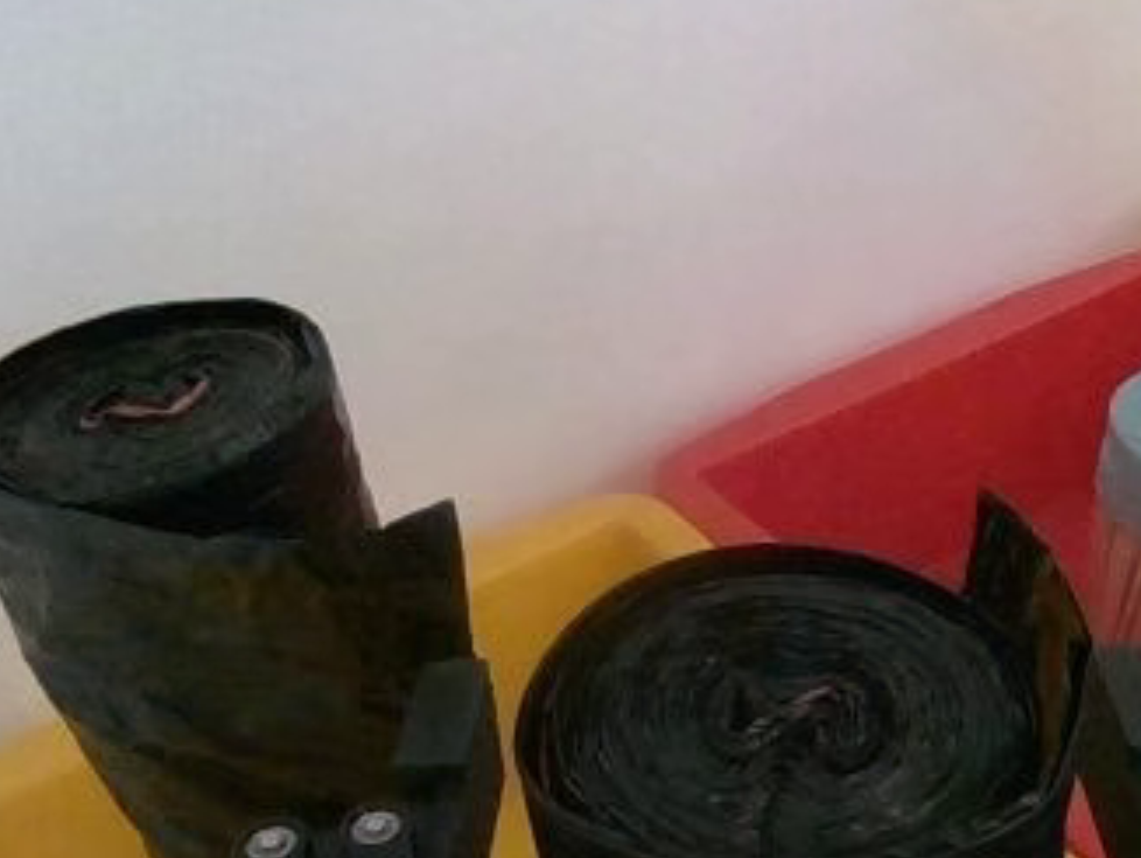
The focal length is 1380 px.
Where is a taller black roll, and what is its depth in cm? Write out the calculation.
Pixel: (796, 758)
Edges: (524, 773), (1069, 746)
Size in the image = √((1069 − 524)² + (773 − 746)²) = 546 px
True size ≈ 5.4 cm
Depth = focal length × true size / size in the image = 1380 × 5.4 / 546 = 13.6 cm
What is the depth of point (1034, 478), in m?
0.391
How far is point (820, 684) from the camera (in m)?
0.142
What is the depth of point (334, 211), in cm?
25.1
